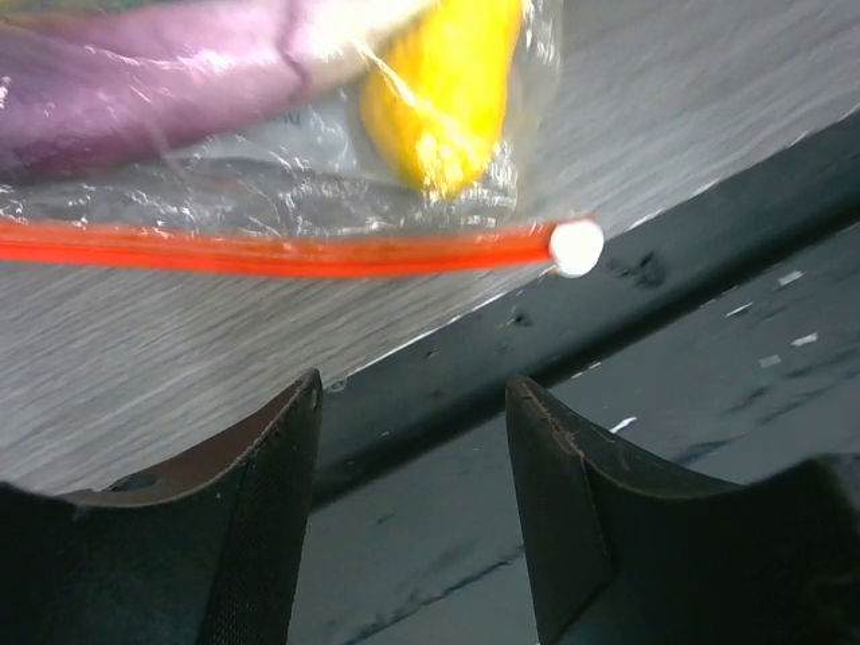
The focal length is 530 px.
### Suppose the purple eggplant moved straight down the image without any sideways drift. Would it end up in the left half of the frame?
yes

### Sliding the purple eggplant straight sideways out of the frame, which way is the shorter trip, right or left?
left

